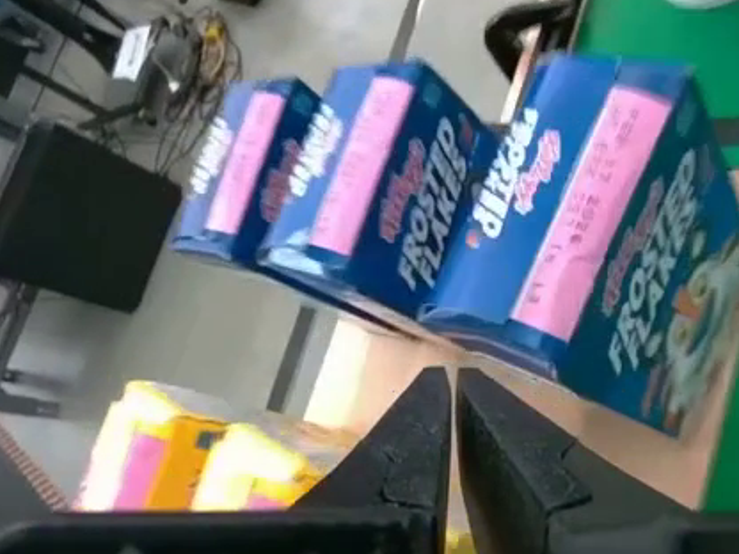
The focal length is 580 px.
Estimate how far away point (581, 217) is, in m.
0.12
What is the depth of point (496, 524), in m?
0.08
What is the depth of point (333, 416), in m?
0.31
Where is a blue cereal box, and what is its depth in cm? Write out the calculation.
Location: (597, 277)
Edge pixels: (555, 380), (689, 69)
Apparent size = √((689 − 555)² + (380 − 69)²) = 339 px
Real size ≈ 7.3 cm
Distance from the camera = focal length × real size / apparent size = 580 × 7.3 / 339 = 12.5 cm
